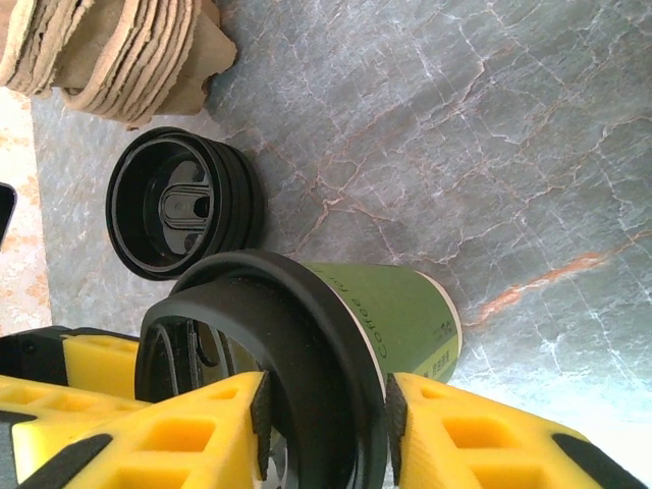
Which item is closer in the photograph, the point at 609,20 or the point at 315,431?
the point at 315,431

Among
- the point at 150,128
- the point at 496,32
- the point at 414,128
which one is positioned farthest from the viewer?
the point at 150,128

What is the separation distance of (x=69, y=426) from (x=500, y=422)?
97 millimetres

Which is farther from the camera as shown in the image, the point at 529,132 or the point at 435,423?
the point at 529,132

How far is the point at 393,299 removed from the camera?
5.46 inches

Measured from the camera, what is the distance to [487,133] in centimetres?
17.7

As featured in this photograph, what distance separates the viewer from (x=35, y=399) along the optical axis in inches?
4.24

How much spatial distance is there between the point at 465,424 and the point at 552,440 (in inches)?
0.56

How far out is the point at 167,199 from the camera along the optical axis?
249 mm

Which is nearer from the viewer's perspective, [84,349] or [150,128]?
[84,349]

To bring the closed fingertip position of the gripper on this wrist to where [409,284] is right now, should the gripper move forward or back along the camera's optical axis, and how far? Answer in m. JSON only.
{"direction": "forward", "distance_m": 0.068}

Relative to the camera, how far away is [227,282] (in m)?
0.112

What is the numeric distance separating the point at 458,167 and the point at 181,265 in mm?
155

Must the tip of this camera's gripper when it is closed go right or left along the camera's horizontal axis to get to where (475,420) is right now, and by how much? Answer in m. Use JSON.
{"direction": "right", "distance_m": 0.026}

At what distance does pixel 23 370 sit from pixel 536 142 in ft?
0.745

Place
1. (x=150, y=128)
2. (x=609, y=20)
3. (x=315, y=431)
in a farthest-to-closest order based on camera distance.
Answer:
(x=150, y=128)
(x=609, y=20)
(x=315, y=431)

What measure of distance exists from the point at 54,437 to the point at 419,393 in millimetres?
85

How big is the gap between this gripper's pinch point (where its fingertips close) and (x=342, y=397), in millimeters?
6

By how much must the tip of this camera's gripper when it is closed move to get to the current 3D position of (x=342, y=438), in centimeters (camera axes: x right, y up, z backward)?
(0.3, -1.2, -0.2)

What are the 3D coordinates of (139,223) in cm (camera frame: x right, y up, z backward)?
(-12.3, 1.1, -25.5)

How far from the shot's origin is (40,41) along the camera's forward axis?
184 mm

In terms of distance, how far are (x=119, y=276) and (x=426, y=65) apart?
1.100 feet

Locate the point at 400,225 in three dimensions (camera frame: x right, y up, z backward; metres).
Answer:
(0.036, 0.008, -0.203)

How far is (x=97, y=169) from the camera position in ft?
1.322

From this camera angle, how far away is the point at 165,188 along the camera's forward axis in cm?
25.1

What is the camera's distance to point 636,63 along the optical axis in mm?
145

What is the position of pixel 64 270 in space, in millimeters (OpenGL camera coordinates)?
(-310, -34, -460)
